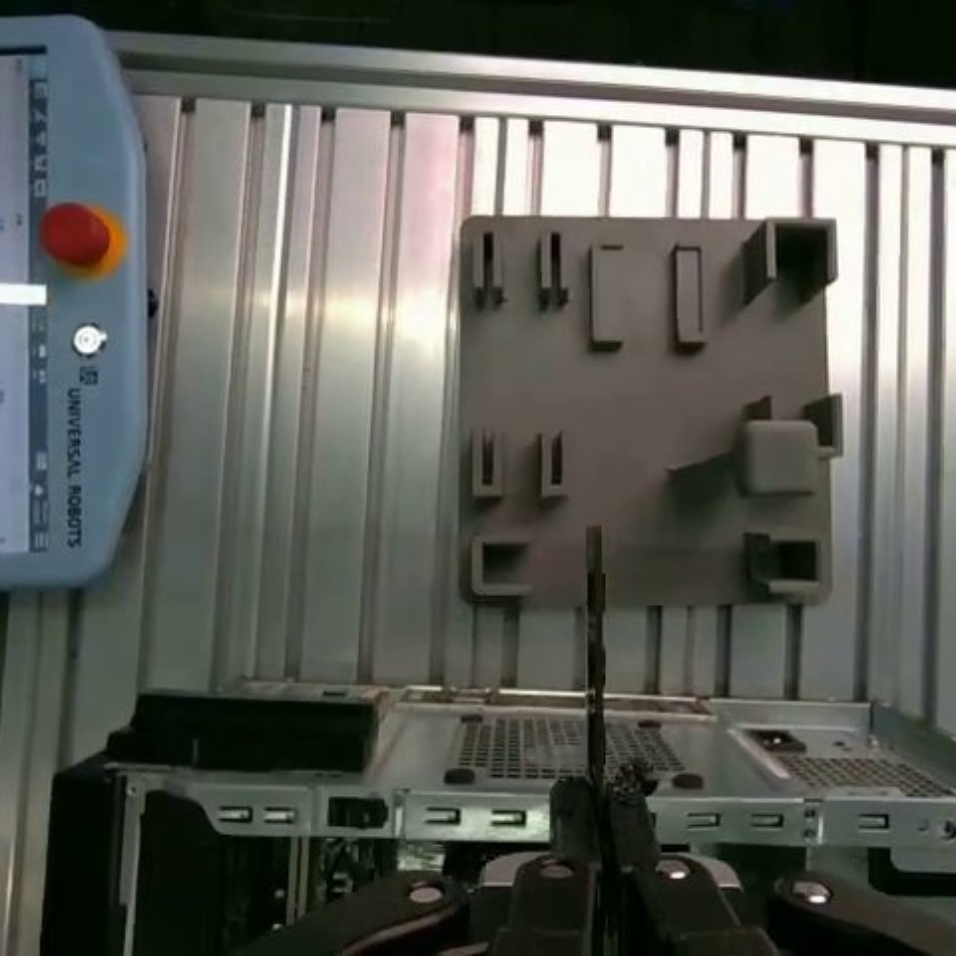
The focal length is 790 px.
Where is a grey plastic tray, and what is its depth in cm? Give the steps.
Pixel: (644, 357)
Endpoints: (650, 220), (650, 604)
Span in pixels = 604 - 220 = 384 px
True span ≈ 21.6 cm
Depth = focal length * true span / span in pixels = 790 * 21.6 / 384 = 44.4 cm
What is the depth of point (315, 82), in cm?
44.8
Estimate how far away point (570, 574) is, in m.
0.433
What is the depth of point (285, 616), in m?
0.431
